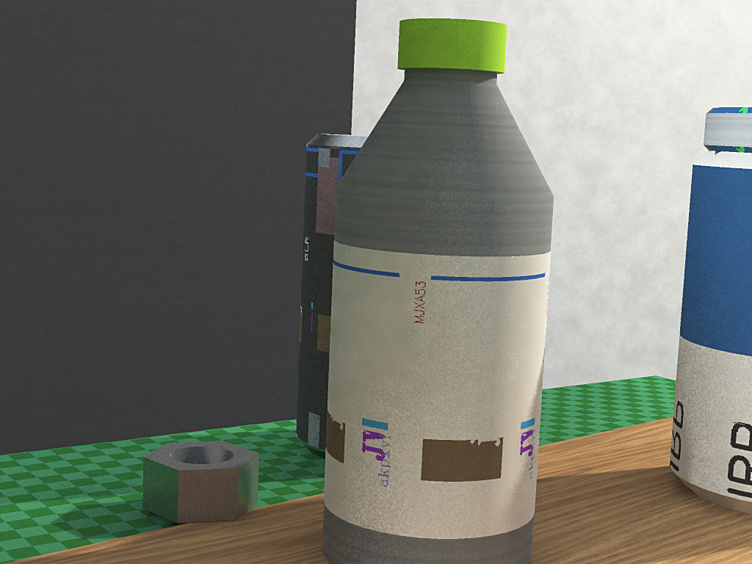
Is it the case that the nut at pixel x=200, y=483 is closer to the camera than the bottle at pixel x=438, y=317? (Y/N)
N
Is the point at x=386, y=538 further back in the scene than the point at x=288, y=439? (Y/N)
N
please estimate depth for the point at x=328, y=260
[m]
0.439
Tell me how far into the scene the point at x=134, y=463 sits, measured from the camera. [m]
0.435
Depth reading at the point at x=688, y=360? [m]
0.416
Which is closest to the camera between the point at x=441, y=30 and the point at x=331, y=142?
point at x=441, y=30
